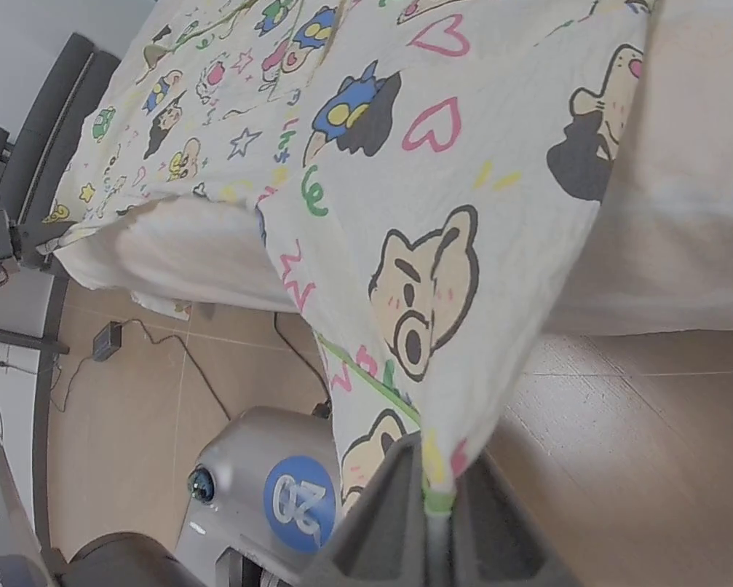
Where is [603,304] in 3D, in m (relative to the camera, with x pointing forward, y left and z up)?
(0.166, -0.118, -0.008)

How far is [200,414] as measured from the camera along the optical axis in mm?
906

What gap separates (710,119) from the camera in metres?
0.083

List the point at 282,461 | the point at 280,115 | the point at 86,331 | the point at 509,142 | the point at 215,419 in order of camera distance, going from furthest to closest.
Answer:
the point at 86,331
the point at 215,419
the point at 282,461
the point at 280,115
the point at 509,142

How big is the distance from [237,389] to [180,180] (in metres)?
0.694

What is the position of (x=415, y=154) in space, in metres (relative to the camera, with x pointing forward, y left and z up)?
(0.116, -0.015, 0.045)

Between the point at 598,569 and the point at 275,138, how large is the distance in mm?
594

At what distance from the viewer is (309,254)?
13.5 centimetres

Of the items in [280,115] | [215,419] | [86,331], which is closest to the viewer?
[280,115]

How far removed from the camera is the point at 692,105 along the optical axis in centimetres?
8.6

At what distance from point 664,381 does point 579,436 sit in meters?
0.134

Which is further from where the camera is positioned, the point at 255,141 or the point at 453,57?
the point at 255,141

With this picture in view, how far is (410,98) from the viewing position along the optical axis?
0.118 meters

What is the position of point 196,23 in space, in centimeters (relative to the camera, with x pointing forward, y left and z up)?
(33.1, 19.5, 28.0)

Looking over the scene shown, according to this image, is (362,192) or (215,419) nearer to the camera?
(362,192)

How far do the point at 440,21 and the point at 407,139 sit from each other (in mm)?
52

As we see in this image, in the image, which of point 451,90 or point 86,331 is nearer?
point 451,90

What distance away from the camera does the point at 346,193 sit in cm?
13.2

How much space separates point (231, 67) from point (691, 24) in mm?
279

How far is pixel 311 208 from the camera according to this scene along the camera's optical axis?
142 mm

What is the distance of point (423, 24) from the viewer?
12.3cm

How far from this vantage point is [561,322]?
196 mm

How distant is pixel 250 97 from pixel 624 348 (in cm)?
51.5
